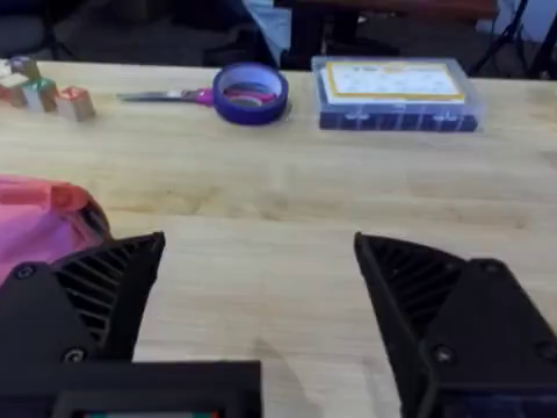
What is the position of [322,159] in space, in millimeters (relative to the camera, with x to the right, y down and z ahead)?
(48, -55, 476)

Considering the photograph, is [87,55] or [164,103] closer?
[164,103]

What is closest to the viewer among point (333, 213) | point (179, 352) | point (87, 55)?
point (179, 352)

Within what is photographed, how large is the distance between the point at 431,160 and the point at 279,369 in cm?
29.9

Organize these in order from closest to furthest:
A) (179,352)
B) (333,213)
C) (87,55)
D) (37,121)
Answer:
(179,352) → (333,213) → (37,121) → (87,55)

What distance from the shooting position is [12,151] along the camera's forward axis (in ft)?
1.524

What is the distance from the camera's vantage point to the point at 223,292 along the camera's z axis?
1.130 feet

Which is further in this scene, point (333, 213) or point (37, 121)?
point (37, 121)

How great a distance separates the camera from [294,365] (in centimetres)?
30.3

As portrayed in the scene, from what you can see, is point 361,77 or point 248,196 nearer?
point 248,196

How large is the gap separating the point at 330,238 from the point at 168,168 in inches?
7.48

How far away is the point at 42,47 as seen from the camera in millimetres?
1723

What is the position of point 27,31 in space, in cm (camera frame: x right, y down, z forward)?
(-104.7, -73.9, 170.3)

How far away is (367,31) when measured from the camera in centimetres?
283.3

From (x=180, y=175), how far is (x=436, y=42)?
2.775m

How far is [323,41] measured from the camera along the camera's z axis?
1425mm

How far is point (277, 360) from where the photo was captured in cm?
30.5

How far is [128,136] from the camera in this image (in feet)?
1.627

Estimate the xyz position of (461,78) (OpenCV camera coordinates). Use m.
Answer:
(0.231, -0.166, 0.550)

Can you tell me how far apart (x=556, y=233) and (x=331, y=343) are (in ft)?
0.816

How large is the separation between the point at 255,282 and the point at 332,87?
0.928 feet

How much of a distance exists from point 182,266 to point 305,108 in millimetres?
289

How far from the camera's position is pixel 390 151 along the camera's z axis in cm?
49.2
